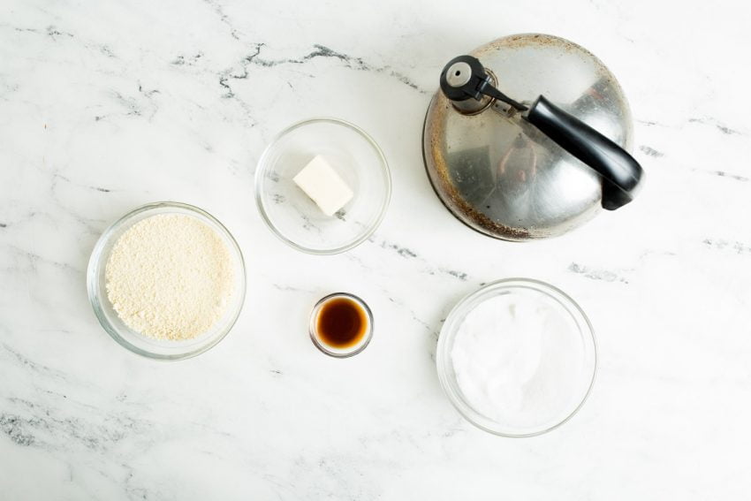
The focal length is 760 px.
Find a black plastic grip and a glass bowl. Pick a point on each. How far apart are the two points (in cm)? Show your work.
Black plastic grip: pixel (590, 151), depth ≈ 57.9 cm
Glass bowl: pixel (134, 336), depth ≈ 75.4 cm
Gap in the image plane ≈ 43.6 cm
Depth gap = 75.4 − 57.9 = 17.5 cm
Straight-line distance = √(gap in the image plane² + depth gap²) = √(43.6² + 17.5²) = 47.0 cm
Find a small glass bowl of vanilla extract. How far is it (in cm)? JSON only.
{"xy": [341, 325], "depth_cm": 74.8}
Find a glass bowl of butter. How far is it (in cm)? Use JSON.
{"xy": [322, 185], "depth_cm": 70.8}
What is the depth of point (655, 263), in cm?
74.9
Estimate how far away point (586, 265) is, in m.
0.75
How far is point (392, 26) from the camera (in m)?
0.74
